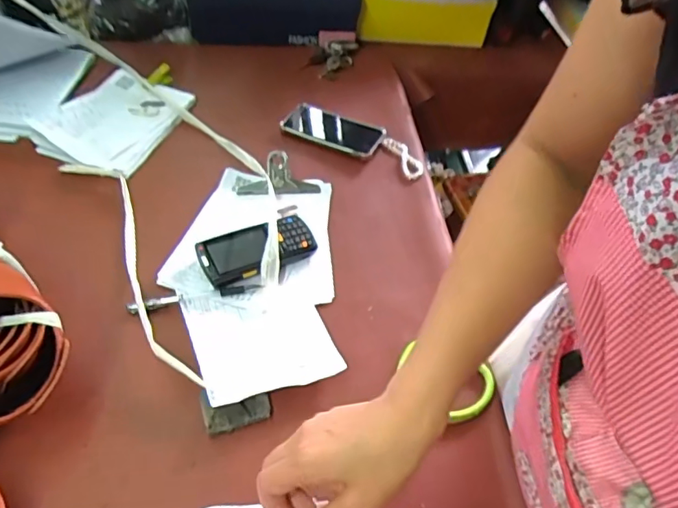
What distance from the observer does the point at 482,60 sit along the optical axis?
1.15 meters

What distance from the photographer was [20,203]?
689 mm

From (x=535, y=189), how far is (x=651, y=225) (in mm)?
163

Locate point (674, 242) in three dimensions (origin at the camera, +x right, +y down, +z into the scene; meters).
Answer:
(0.129, -0.004, 0.198)

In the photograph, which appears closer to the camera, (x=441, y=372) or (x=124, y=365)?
(x=441, y=372)

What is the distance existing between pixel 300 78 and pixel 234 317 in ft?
1.91

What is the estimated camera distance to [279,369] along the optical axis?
558mm

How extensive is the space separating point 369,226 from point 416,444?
1.318 ft

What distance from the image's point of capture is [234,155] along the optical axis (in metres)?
0.81

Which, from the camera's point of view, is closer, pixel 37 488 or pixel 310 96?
pixel 37 488

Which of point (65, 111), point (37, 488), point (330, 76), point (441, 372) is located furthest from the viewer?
point (330, 76)

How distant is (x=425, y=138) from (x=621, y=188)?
94.6 cm

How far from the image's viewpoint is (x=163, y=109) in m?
0.86

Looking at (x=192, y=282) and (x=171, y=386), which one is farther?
(x=192, y=282)

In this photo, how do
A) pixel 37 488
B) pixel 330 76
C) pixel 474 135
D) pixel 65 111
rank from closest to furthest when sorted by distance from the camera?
pixel 37 488, pixel 65 111, pixel 330 76, pixel 474 135

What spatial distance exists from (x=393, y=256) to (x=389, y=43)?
61.7cm

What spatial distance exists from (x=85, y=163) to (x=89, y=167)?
0.041 ft

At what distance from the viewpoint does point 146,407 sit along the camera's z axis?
534mm

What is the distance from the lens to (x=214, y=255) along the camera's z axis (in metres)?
0.63

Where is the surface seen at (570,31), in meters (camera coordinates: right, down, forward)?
(0.599, -0.577, 1.336)

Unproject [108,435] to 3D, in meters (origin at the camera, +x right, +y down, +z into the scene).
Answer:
(-0.231, 0.182, 0.516)

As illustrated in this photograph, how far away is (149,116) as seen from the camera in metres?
0.85

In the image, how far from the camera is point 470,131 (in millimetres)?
1168
